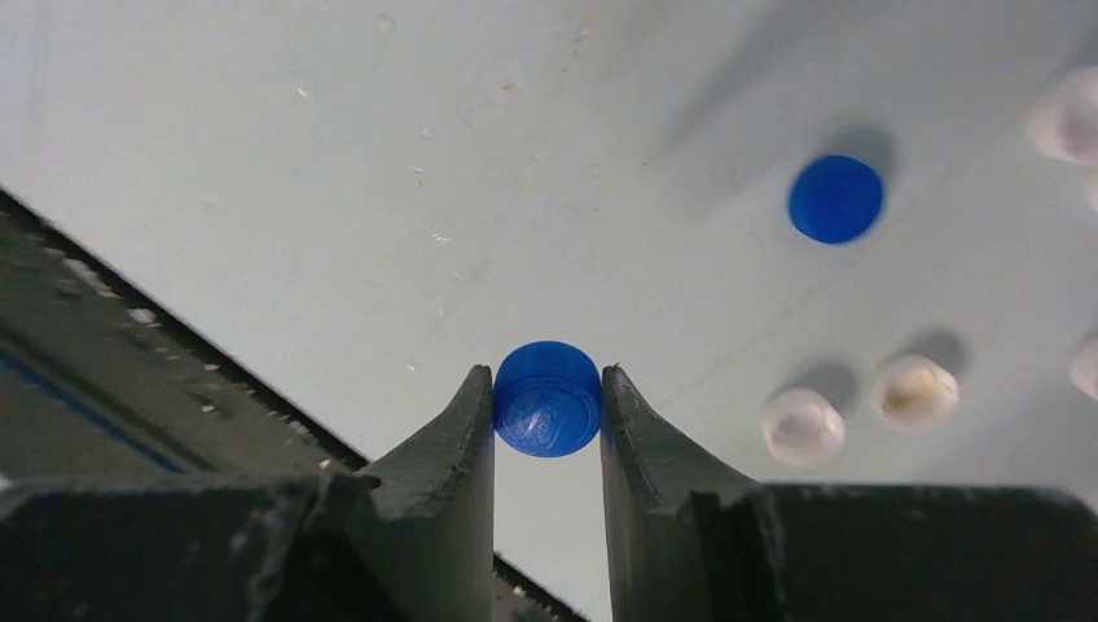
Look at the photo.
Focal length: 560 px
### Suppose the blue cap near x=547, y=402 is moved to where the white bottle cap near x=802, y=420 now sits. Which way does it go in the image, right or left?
right

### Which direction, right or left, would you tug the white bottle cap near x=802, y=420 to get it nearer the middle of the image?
left

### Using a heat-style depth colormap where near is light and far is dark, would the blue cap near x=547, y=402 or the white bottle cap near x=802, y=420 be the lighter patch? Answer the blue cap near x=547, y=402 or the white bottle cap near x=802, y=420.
the blue cap

